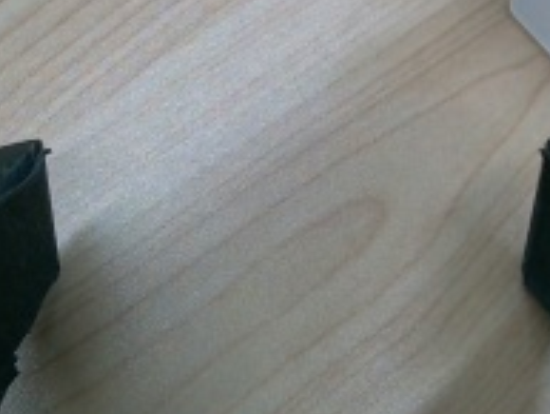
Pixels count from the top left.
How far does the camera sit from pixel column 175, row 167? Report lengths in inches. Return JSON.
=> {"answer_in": 4.3}
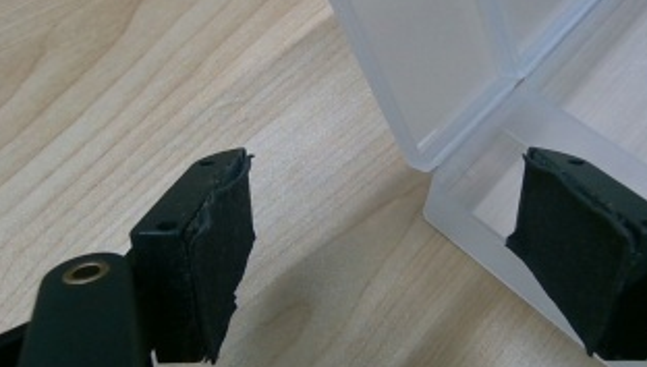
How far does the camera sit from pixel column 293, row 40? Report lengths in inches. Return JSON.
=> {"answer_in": 6.2}
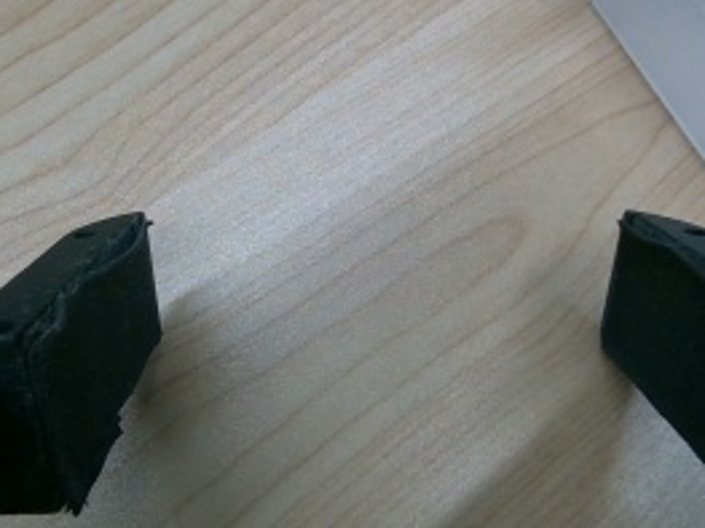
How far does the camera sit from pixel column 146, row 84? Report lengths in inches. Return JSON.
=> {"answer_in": 4.8}
